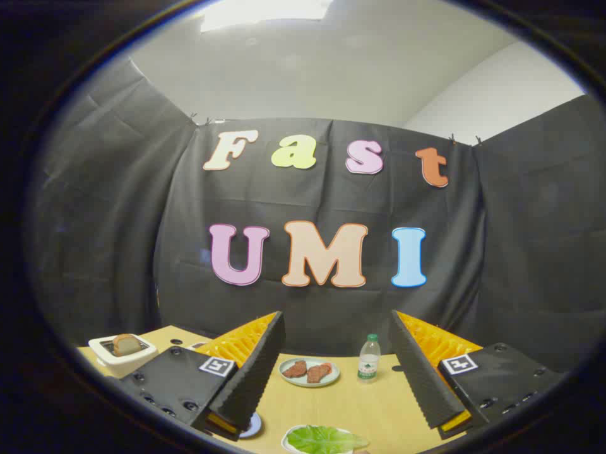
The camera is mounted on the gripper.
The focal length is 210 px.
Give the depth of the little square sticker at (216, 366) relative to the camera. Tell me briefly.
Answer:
Along the camera's viewing axis, the little square sticker at (216, 366) is 6cm out.
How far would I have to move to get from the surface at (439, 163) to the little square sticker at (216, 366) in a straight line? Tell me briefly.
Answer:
Straight-line distance, the surface at (439, 163) to the little square sticker at (216, 366): 129cm.
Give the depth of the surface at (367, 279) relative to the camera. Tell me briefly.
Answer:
Along the camera's viewing axis, the surface at (367, 279) is 84cm out.
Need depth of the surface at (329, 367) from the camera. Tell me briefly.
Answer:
The camera is separated from the surface at (329, 367) by 57cm.
